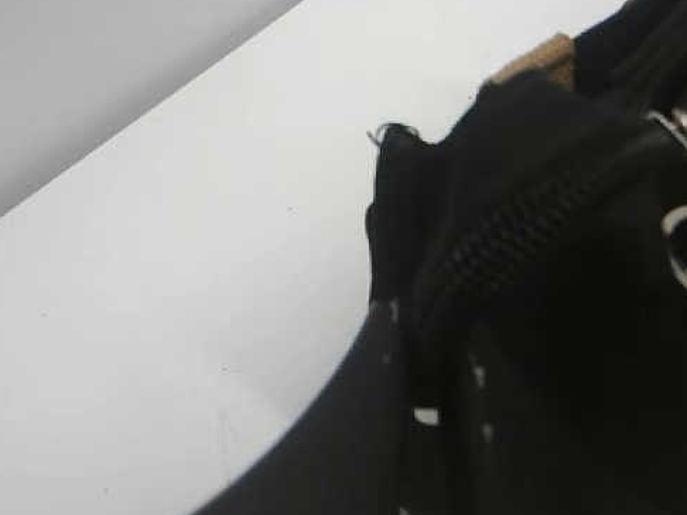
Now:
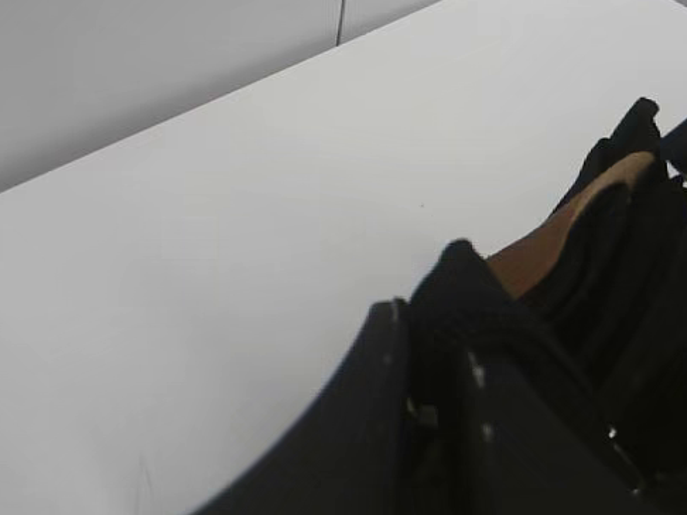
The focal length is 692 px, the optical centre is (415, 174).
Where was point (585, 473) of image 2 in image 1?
on the gripper
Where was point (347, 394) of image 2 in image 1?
on the gripper
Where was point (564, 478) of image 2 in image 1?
on the gripper
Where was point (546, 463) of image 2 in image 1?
on the gripper
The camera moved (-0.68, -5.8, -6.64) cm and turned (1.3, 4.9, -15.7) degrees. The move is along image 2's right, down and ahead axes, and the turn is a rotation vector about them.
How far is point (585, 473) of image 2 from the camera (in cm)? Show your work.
Match in image 1: it moves with the camera, so can't triangulate
Depth ~ 7.0 cm
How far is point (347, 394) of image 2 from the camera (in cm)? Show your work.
Match in image 1: it moves with the camera, so can't triangulate
Depth ~ 8.8 cm
